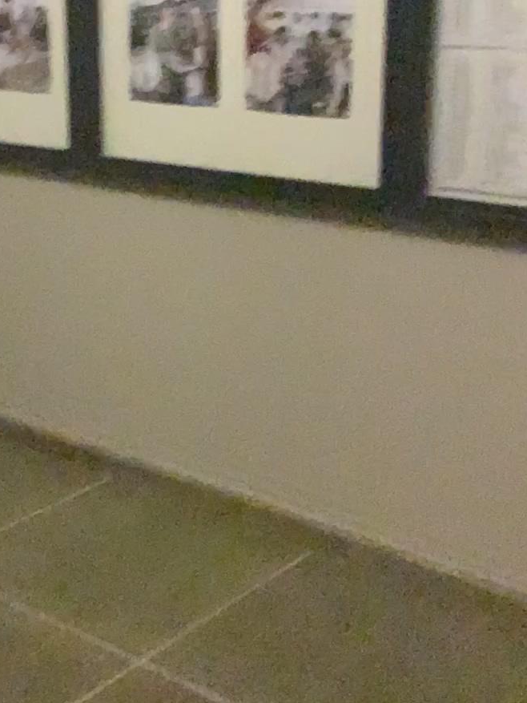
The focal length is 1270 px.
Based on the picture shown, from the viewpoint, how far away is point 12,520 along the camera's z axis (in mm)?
3238

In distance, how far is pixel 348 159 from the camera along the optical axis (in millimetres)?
2950

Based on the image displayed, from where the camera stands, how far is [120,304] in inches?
137

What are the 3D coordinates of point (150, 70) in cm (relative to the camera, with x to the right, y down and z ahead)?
(-29, -73, 324)

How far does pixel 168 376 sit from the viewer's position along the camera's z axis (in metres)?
3.44

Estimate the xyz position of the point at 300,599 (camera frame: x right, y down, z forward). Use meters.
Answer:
(0.08, 0.55, 2.93)

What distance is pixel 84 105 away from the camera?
11.1 ft

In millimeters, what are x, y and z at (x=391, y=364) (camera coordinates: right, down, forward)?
(293, 28, 3010)

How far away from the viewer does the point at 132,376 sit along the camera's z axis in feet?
11.6

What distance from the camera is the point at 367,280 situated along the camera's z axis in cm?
300

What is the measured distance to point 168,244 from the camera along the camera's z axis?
334 centimetres

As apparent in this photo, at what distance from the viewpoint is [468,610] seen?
2.90m
